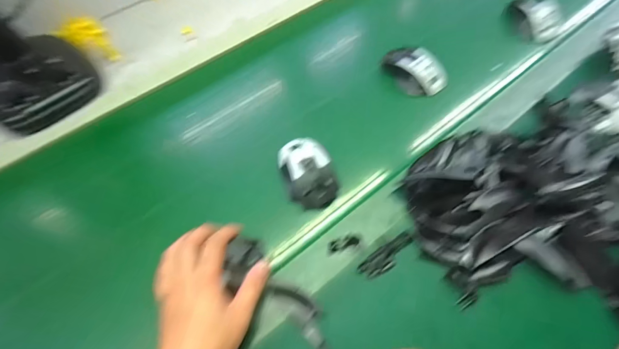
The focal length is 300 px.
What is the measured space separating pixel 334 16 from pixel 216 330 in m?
0.679

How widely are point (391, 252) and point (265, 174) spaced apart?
1.129ft

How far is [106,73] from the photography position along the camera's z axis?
551mm

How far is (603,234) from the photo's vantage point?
37.7cm

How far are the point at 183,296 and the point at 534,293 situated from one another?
1.301ft

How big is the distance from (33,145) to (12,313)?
0.524 metres

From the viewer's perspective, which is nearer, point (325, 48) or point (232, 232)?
point (232, 232)

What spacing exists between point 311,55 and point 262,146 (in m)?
0.243

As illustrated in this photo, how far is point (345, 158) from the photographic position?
0.774m

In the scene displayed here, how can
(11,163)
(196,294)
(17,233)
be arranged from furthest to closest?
1. (17,233)
2. (11,163)
3. (196,294)

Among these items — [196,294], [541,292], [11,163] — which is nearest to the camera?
[196,294]

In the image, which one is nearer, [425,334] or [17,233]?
[425,334]

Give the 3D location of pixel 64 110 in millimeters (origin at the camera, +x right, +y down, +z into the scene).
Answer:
(-414, -108, 512)

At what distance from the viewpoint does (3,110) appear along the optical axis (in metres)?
0.488

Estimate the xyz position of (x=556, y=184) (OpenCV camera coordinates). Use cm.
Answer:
(31.4, 1.3, 38.6)

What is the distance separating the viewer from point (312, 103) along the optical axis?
2.367 ft

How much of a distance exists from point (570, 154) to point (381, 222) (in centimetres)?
26.8

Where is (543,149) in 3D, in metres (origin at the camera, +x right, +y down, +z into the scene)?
(0.335, -0.036, 0.434)

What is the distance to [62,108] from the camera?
50.6 cm

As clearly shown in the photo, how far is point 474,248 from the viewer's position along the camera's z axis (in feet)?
1.180

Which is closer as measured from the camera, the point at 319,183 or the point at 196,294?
the point at 196,294

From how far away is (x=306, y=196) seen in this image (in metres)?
0.417

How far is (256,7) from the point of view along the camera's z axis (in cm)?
65.1
